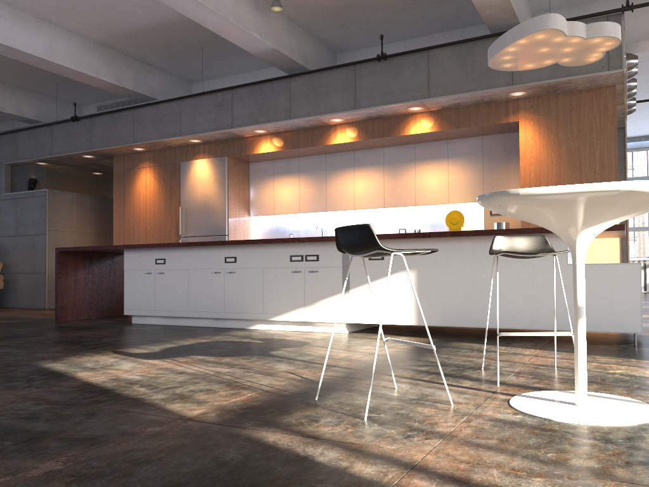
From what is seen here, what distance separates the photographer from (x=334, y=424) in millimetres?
2268

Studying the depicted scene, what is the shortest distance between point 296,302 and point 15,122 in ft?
32.3

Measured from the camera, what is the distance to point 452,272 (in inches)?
199

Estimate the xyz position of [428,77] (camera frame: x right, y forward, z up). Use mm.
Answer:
(988, 6911, 2200)

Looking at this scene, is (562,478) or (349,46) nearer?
(562,478)

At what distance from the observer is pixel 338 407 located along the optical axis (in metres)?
2.55

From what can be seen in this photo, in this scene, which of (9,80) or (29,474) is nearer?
(29,474)

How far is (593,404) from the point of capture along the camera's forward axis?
254 cm

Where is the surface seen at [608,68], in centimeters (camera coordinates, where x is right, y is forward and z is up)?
(278, 600, 201)

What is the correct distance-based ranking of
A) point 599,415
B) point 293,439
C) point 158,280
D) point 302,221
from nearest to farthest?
point 293,439 → point 599,415 → point 158,280 → point 302,221

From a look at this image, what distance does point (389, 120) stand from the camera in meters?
7.66

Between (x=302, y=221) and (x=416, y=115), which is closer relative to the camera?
(x=416, y=115)

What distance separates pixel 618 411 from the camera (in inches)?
94.5

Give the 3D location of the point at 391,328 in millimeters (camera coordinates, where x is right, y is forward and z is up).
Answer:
(458, 5967, -776)

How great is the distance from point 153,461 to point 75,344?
3.53 meters

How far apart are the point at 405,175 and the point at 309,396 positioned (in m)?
5.72

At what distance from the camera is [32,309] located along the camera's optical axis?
9.76 metres

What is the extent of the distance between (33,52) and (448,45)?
5.32 meters

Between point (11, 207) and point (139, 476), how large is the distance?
10.6 meters

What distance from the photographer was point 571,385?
2.97 meters

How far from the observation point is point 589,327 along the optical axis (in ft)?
14.9

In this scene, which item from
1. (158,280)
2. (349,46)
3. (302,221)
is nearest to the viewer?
(158,280)

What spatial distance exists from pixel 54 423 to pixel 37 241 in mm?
9035
